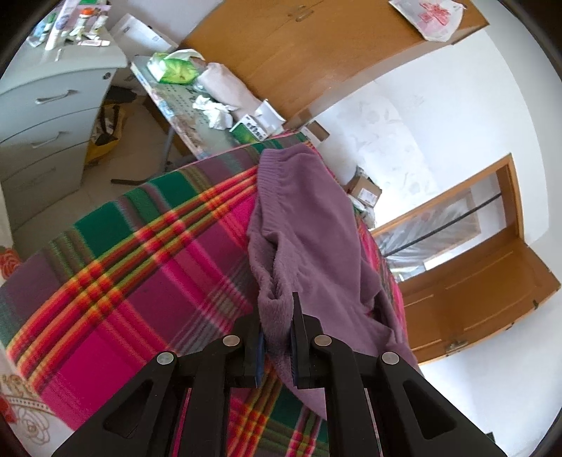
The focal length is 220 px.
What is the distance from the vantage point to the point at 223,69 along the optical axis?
0.506m

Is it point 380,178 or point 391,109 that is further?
point 380,178

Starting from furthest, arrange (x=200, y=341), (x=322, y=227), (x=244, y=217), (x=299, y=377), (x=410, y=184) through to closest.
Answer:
(x=410, y=184) > (x=322, y=227) > (x=244, y=217) > (x=200, y=341) > (x=299, y=377)

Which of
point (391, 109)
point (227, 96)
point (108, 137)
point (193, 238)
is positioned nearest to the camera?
point (193, 238)

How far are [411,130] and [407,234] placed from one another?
1006 millimetres

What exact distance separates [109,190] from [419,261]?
2.535 meters

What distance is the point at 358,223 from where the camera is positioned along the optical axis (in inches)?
25.29

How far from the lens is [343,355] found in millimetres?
70

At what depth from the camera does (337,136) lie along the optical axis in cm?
135.9

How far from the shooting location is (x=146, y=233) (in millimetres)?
134

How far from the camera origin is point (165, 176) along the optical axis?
0.168 meters

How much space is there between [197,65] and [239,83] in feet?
0.498

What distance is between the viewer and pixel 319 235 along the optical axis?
269 millimetres

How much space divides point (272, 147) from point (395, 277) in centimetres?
221.5

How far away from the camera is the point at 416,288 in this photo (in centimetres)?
181.0

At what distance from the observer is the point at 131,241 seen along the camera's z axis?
0.123 m

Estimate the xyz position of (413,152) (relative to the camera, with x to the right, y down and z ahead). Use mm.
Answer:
(939, -630, 1226)

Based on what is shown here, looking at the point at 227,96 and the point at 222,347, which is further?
the point at 227,96

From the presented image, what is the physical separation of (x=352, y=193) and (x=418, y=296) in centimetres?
122.5

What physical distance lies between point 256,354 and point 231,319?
0.307ft

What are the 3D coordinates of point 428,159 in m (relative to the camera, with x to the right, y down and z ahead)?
(1.060, -0.591, 1.203)

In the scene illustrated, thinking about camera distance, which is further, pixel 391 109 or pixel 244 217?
pixel 391 109

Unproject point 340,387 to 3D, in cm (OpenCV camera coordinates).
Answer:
(1.9, 4.5, 5.5)
